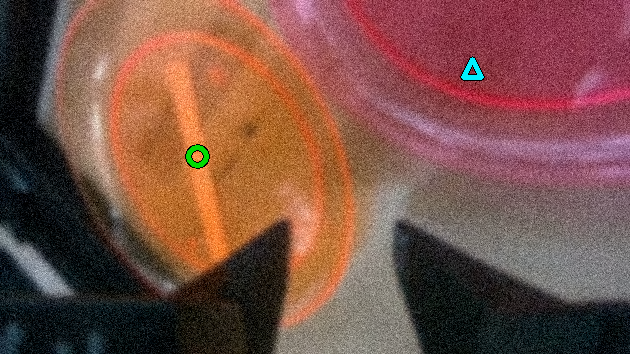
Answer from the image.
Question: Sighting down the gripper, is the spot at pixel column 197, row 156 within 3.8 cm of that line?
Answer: no

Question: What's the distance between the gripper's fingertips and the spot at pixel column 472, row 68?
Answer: Approximately 6.4 cm.

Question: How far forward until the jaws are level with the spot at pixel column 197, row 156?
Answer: The spot at pixel column 197, row 156: 4.4 cm.

